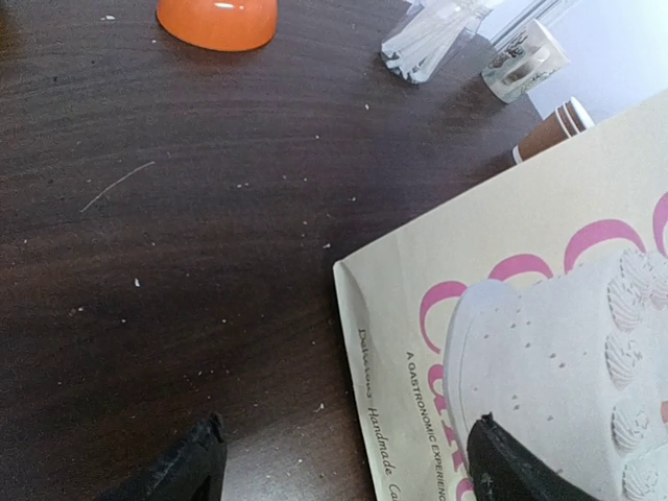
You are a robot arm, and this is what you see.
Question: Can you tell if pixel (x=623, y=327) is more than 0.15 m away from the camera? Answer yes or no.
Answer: No

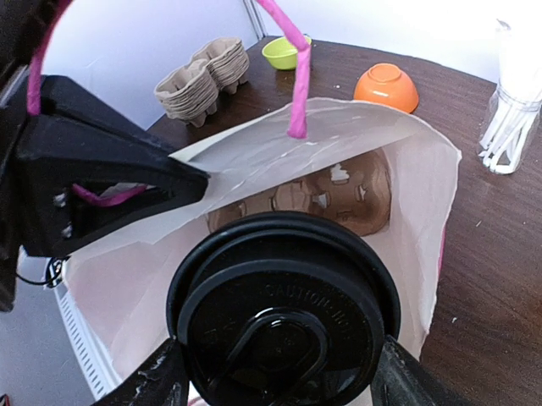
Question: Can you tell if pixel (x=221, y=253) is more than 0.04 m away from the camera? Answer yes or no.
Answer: Yes

